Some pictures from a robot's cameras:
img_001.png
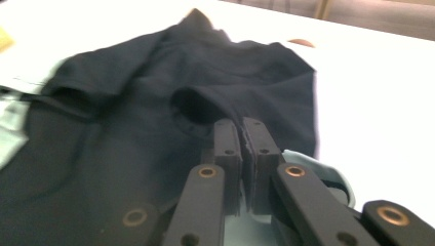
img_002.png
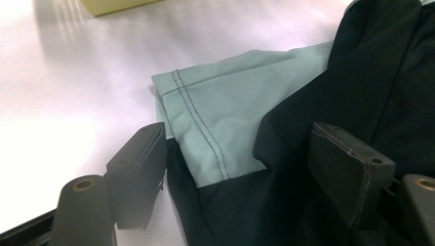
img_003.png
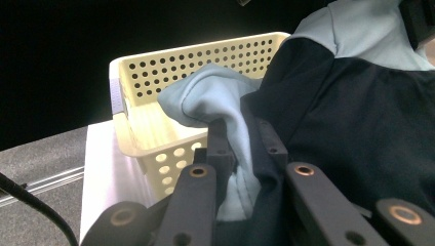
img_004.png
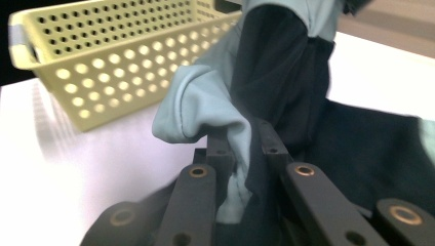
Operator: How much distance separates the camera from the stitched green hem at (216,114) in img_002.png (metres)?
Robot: Roughly 0.101m.
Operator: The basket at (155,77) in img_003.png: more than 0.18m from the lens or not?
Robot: yes
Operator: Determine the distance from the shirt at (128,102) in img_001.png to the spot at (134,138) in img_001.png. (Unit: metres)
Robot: 0.042m or so.
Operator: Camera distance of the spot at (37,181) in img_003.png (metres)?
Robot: Around 1.095m.
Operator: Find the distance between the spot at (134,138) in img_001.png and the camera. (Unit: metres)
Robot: It's about 0.201m away.
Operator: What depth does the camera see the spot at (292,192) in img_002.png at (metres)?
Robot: Somewhere near 0.084m.
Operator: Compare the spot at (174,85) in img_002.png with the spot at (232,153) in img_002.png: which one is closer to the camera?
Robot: The spot at (232,153) in img_002.png is closer.
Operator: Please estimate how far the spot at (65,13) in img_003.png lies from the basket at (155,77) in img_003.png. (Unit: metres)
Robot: Roughly 0.791m.
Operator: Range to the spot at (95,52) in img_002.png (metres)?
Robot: Looks like 0.154m.
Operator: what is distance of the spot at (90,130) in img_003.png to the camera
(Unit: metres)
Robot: 0.324m or so.
